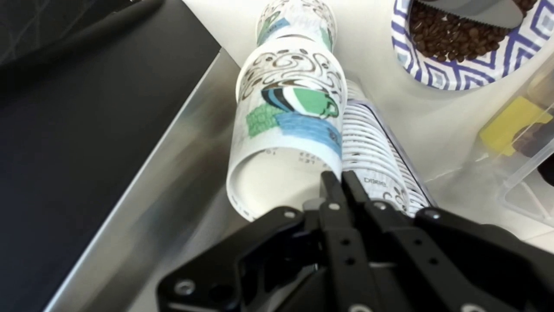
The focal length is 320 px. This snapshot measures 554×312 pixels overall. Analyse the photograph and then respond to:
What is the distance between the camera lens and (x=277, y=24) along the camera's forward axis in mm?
262

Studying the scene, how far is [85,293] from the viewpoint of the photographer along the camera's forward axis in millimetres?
132

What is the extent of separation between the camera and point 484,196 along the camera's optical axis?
0.458 meters

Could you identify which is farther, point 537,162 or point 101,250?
point 537,162

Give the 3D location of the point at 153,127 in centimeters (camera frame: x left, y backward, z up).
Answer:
(8.2, -20.7, 1.9)

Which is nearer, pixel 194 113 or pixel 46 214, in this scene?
pixel 46 214

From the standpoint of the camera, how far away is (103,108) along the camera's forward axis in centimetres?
18.5

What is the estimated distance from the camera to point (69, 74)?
18.0cm

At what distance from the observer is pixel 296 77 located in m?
0.195

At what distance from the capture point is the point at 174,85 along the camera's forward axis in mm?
250

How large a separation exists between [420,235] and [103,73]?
200 millimetres

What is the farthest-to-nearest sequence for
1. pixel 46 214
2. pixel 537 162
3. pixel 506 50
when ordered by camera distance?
pixel 506 50
pixel 537 162
pixel 46 214

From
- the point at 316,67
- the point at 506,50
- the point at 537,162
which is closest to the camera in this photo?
the point at 316,67

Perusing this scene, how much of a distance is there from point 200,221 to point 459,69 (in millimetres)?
303

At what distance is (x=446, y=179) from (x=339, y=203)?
380mm

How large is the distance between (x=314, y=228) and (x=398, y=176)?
0.141 m

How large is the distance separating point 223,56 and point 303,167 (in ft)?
0.698

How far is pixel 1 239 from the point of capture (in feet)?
0.382

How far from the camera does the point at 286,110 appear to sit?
0.175 metres

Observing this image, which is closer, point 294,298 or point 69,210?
point 294,298

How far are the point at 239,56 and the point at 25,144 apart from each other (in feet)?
0.846

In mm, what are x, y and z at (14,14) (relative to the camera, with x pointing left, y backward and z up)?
(1027, -1237, 556)

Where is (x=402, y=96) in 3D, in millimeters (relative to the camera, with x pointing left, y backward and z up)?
(-148, -379, 72)
